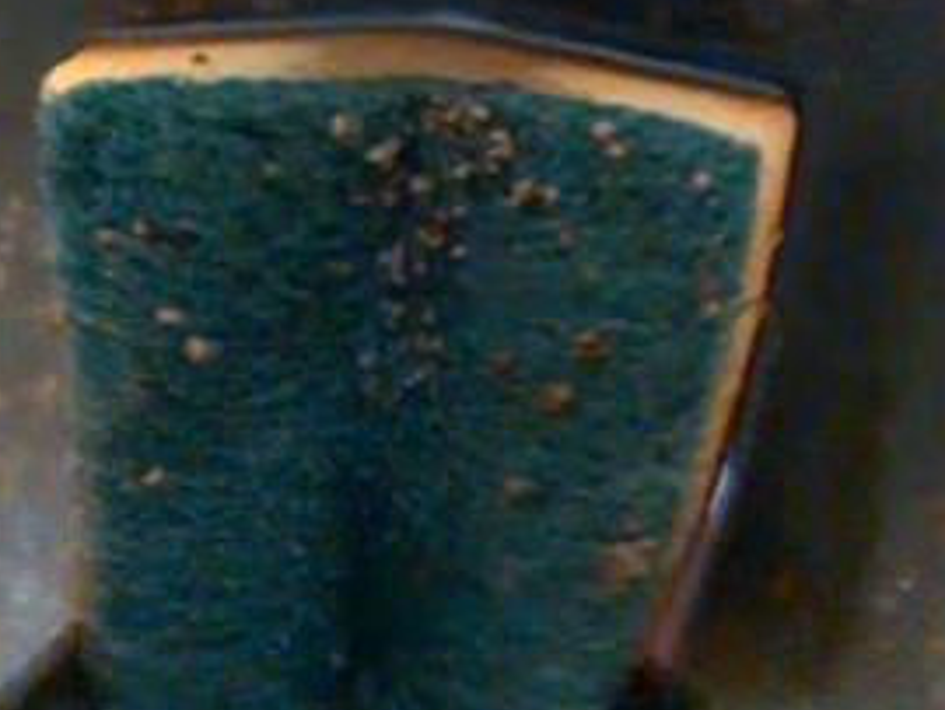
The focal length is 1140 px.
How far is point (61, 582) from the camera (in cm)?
11.2
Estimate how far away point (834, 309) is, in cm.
9.5
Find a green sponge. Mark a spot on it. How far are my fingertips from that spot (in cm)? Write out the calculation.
Where the fingertips would meet: pixel (335, 680), depth ≈ 9.5 cm
Green sponge: pixel (393, 487), depth ≈ 7.6 cm
Ahead = object depth - fingertip depth = 7.6 - 9.5 = -1.9 cm
Right of the fingertips ≈ 0.4 cm
Down from the fingertips ≈ -2.0 cm
Straight-line distance = √(ahead² + right² + down²) = √((-1.9)² + 0.4² + (-2.0)²) = 2.8 cm
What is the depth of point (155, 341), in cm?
7.3
